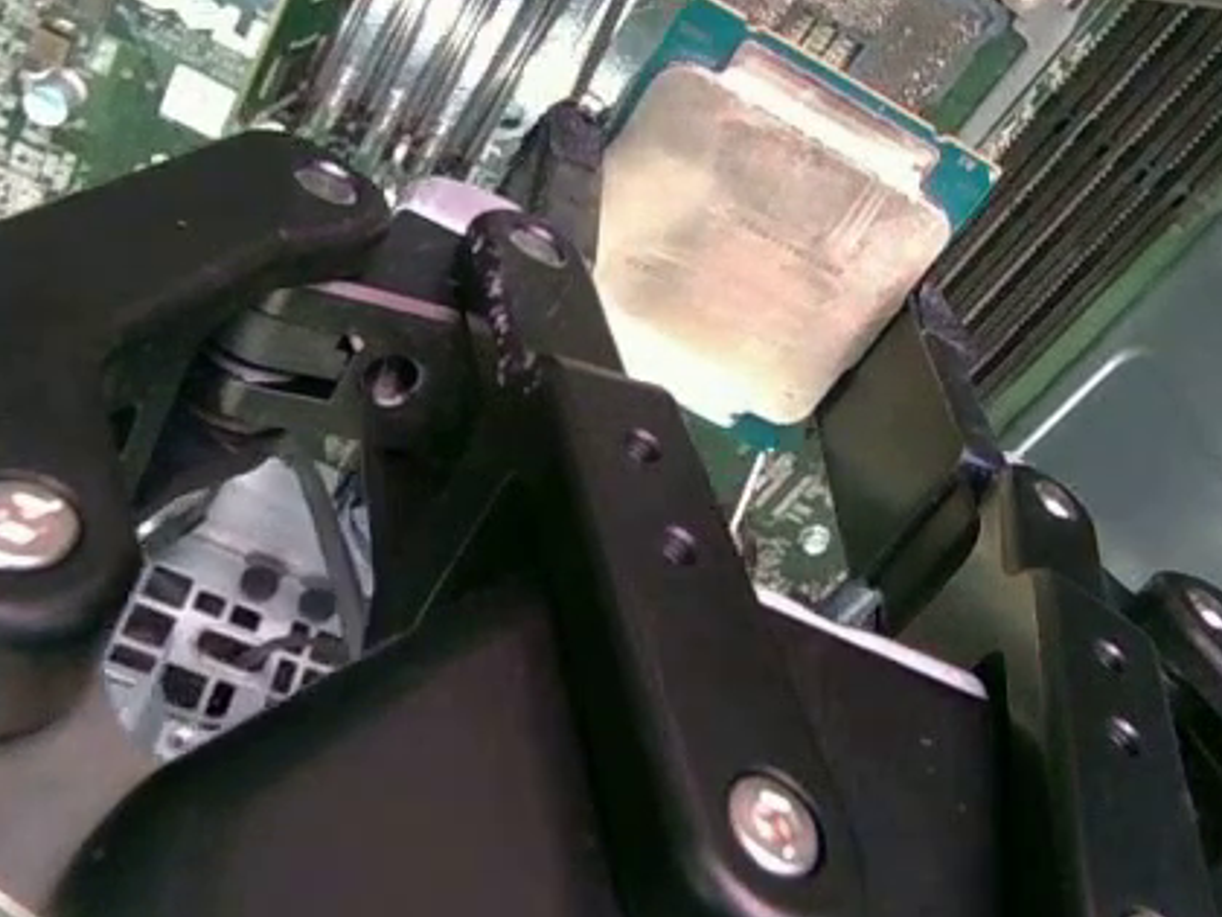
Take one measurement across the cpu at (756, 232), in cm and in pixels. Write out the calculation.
True size ≈ 4.3 cm
Endpoints: (608, 137), (889, 318)
Size in the image = √((889 - 608)² + (318 - 137)²) = 334 px
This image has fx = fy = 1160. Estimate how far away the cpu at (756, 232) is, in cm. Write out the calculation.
Depth = focal length · true size / size in the image = 1160 · 4.3 / 334 = 14.9 cm
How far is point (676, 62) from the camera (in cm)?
13.4
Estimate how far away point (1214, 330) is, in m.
0.224
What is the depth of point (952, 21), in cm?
20.8
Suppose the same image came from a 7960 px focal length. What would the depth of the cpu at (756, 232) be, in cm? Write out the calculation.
Depth = focal length · true size / size in the image = 7960 · 4.3 / 334 = 102.5 cm
